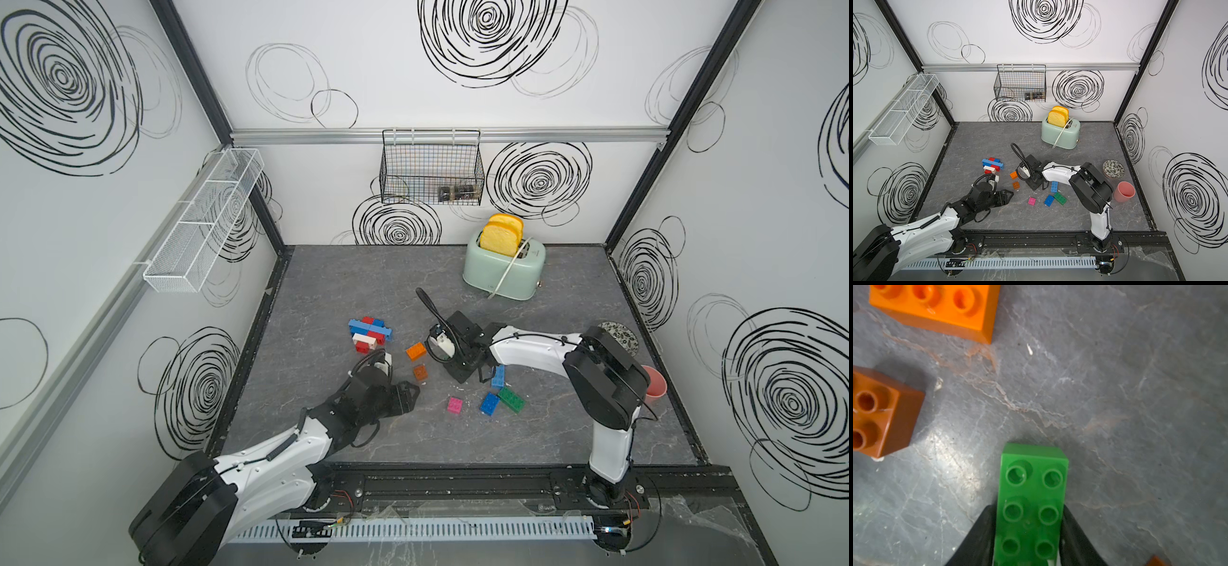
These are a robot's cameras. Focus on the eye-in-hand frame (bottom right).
the brown brick at (865, 410) left or right of hand = left
the green brick at (1033, 476) left-right offset (centimetres) = right by 0.4
Tool tip up/down in camera frame to the green brick at (1033, 476) = up
